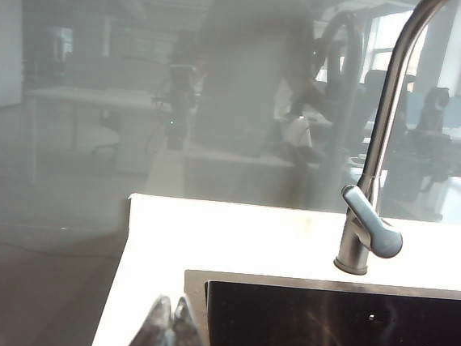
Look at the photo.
### sideways move needed to align with the faucet at (366, 233)? Answer in centimetres.
21.1 cm right

### How much reach is still needed along the approach axis to get level with the faucet at (366, 233)? Answer in centimetres.
approximately 31.2 cm

